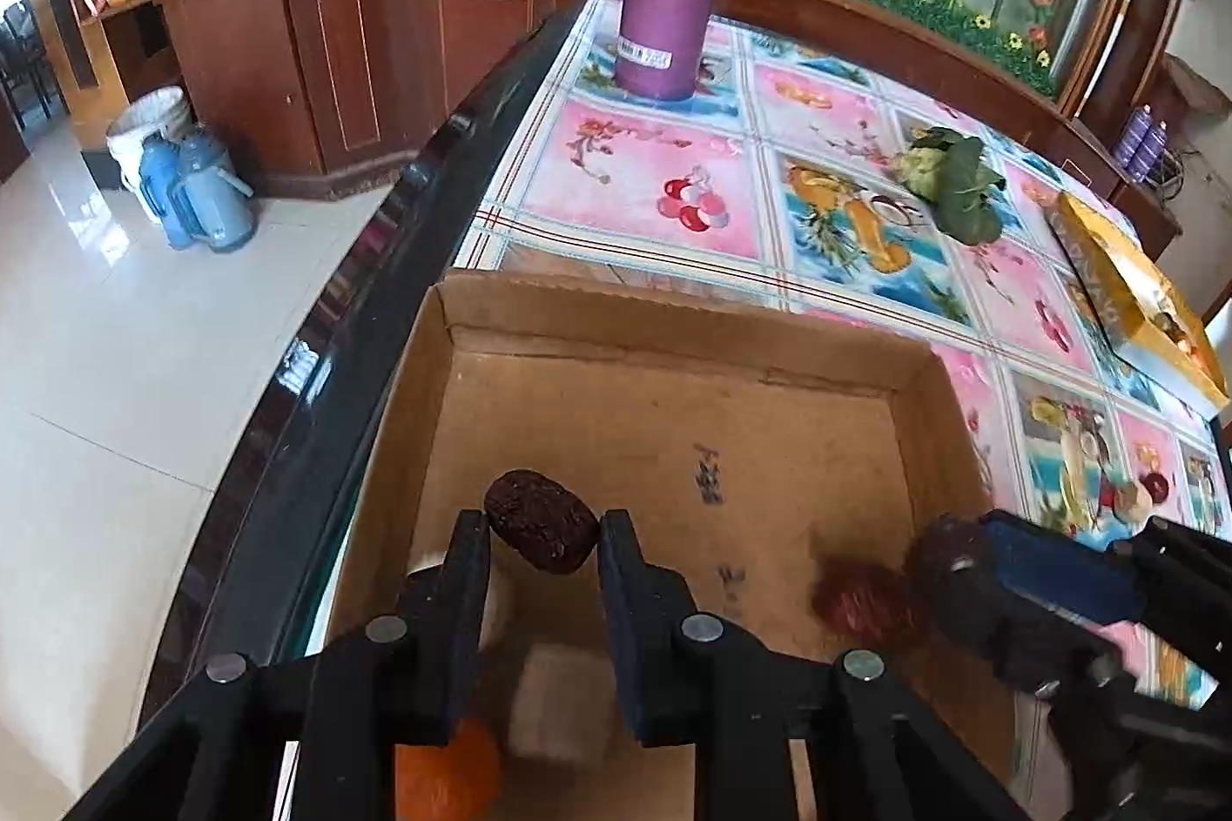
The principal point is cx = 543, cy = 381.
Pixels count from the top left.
Can you work out the 3D position of the green leafy vegetable relative to the camera? Please use x right, y down, z forward and give the numbers in millimeters.
(283, -143, 271)
